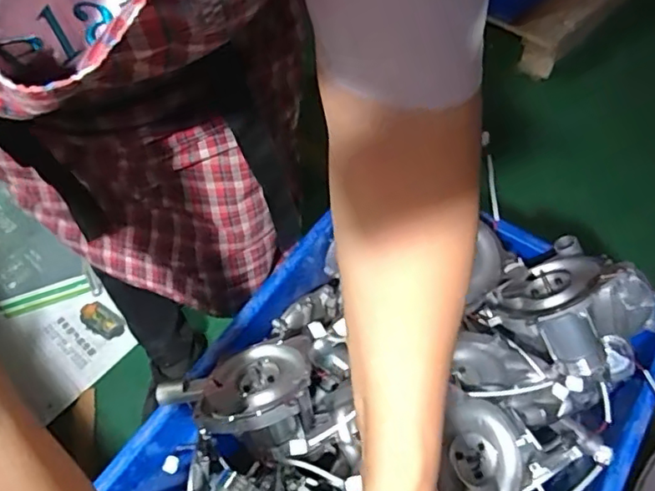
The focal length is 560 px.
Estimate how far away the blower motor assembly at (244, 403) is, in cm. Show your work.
Edge pixels: (158, 403), (308, 339)
True size ≈ 16.1 cm
Apparent size = √((308 − 158)² + (403 − 339)²) = 163 px
Depth = focal length × true size / apparent size = 560 × 16.1 / 163 = 55.3 cm
